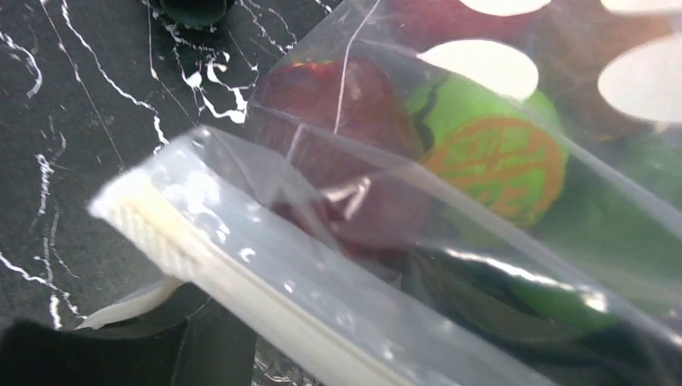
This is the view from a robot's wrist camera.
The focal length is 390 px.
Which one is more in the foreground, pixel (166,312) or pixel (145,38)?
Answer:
pixel (166,312)
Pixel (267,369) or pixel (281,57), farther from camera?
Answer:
pixel (281,57)
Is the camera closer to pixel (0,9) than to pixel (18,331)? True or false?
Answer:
false
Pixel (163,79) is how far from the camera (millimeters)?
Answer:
197
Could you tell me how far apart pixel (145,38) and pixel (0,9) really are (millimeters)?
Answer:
63
